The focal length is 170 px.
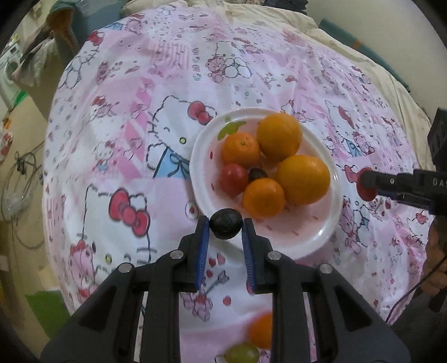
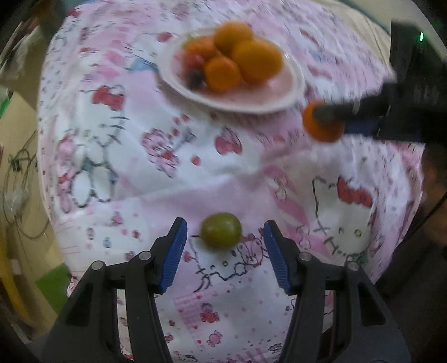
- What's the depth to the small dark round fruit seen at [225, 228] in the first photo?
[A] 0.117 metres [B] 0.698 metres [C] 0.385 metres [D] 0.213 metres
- A
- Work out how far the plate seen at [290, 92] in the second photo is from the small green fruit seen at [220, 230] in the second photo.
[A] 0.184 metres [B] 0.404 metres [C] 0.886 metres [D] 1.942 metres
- A
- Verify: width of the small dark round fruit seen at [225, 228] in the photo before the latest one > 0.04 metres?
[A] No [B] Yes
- A
